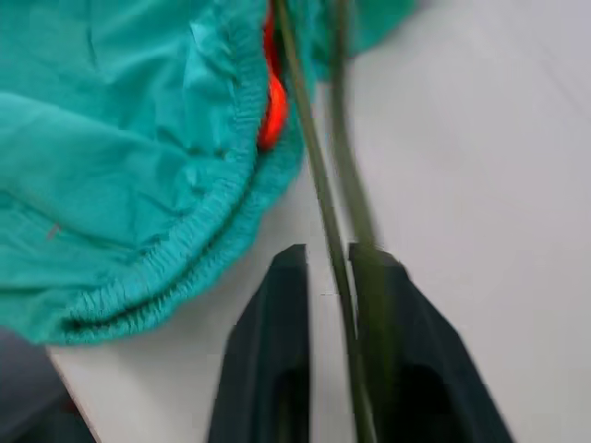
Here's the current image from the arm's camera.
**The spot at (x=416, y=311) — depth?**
approx. 0.071 m

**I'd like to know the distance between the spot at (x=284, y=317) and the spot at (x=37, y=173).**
approx. 0.109 m

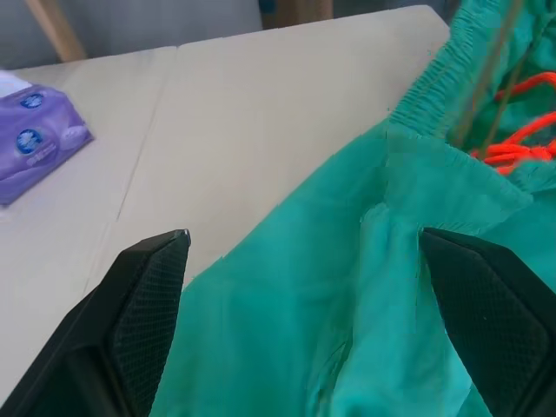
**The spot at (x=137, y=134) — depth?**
approx. 0.382 m

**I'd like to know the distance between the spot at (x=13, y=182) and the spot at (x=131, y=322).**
approx. 0.350 m

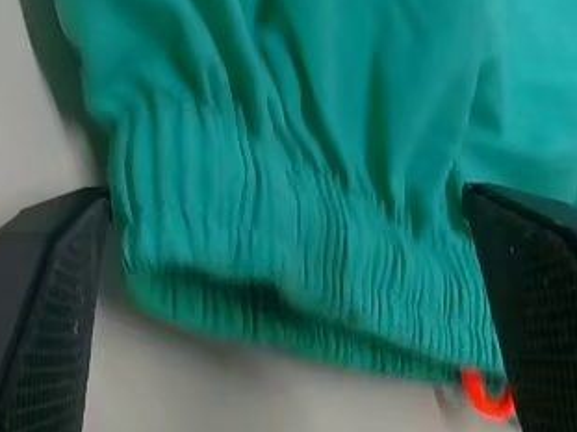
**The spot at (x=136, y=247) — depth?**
approx. 0.098 m

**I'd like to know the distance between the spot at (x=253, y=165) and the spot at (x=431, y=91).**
approx. 0.039 m

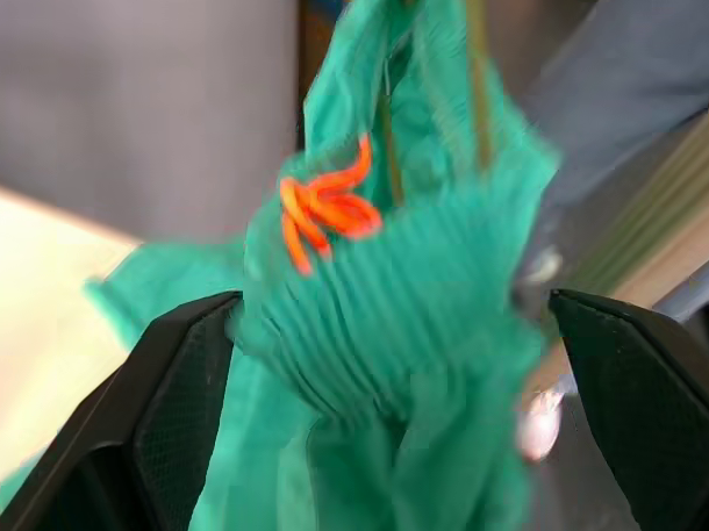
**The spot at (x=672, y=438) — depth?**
approx. 0.068 m

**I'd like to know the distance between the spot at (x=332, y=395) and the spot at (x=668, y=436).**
approx. 0.062 m

